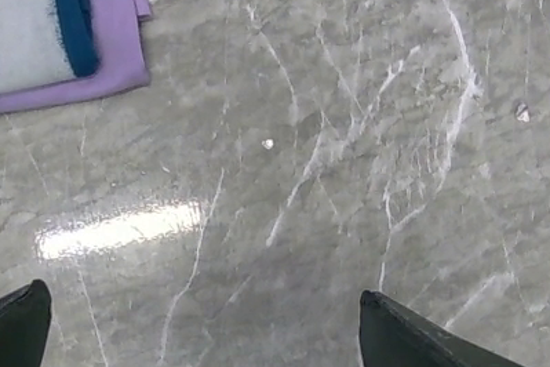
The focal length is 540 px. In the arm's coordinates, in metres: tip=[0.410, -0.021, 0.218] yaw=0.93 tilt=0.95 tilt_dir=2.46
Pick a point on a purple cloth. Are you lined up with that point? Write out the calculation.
Purple cloth: at (120, 4)
Spot straight below the gripper: (199, 284)
Gap right in the image ≈ -0.053 m
Gap up in the image ≈ 0.174 m
Image right, in the arm's axes = (cos(yaw), sin(yaw)) = (cos(0.93), sin(0.93)) = (0.598, 0.802)
Image up, in the arm's axes = (-sin(yaw), cos(yaw)) = (-0.802, 0.598)
Move = gap right × image right + gap up × image up = -0.053 × (0.598, 0.802) + 0.174 × (-0.802, 0.598) = (-0.171, 0.062) m
Goal = tip + move = (0.410, -0.021) + (-0.171, 0.062) = (0.239, 0.041) m
Length of the move = √((-0.171)² + 0.062²) = 0.182 m
Lined up (within 0.02 m)? 0.182 ≥ 0.02, so no
